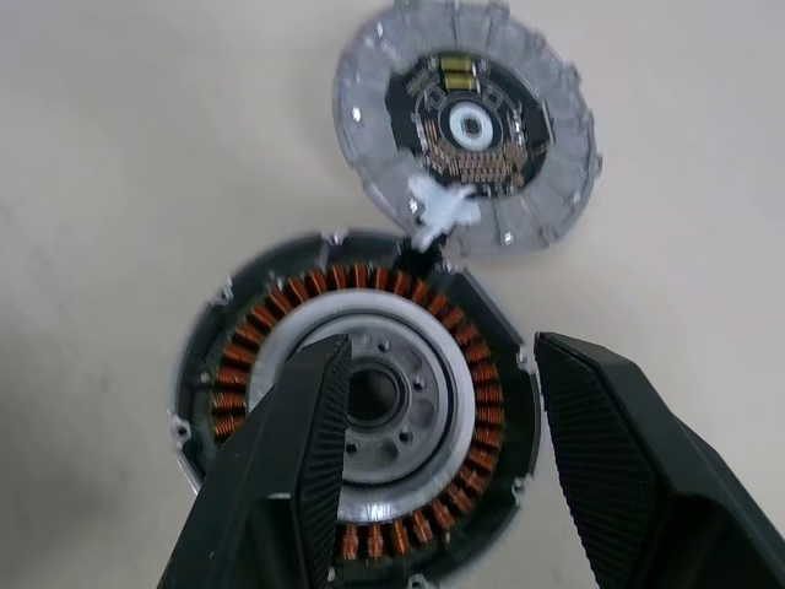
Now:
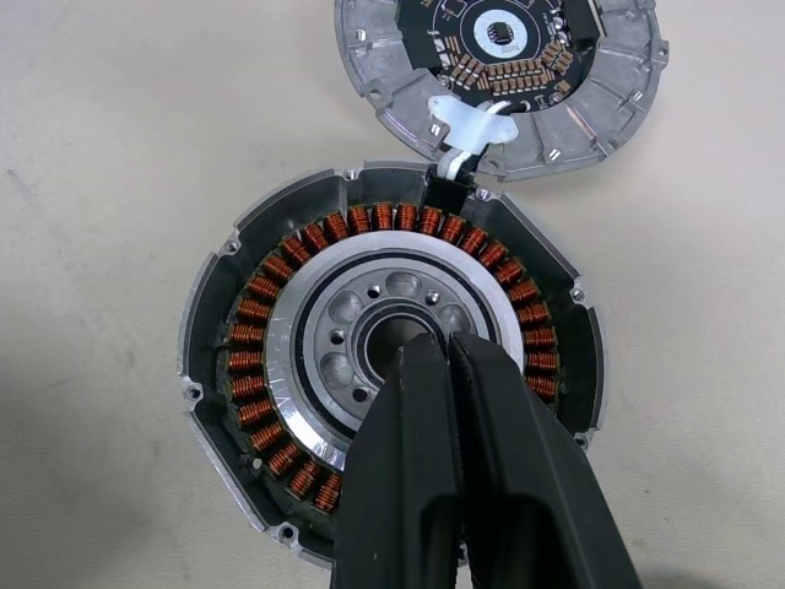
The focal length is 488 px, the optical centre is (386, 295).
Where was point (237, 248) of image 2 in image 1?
[229, 298]
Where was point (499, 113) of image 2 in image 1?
[466, 198]
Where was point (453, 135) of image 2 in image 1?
[427, 214]
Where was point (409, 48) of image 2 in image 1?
[395, 129]
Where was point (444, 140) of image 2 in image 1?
[420, 217]
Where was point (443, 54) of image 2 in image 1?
[422, 138]
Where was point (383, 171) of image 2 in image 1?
[364, 238]
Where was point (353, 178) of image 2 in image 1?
[338, 243]
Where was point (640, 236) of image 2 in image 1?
[570, 309]
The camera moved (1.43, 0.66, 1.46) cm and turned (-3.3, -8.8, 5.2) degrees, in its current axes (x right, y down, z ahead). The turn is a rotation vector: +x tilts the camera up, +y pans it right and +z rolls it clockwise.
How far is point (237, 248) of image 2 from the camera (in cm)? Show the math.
Match in image 1: (229, 298)
Lens distortion: small
With the camera's turn undone = (229, 298) rotated by (3.3, 8.8, -5.2) degrees = (308, 281)
Parallax in x = 308 - 237 = 71 px
Pixels from centre = 308 - 386 = -78 px
Depth = (focal length × move right - pixels from centre × move ahead) / parallax = (488 × 1.43 - (-78) × 1.46) / 71 = (697.84 - (-113.88)) / 71 = 811.72 / 71 = 11.4 cm
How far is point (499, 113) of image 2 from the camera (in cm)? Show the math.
Match in image 1: (466, 198)
Lens distortion: small
With the camera's turn undone = (466, 198) rotated by (3.3, 8.8, -5.2) degrees = (536, 153)
Parallax in y = 153 - 113 = 40 px
Pixels from centre = 153 - 295 = -142 px
Depth = (focal length × move down - pixels from centre × move ahead) / parallax = (488 × 0.66 - (-142) × 1.46) / 40 = (322.08 - (-207.32)) / 40 = 529.4 / 40 = 13.2 cm
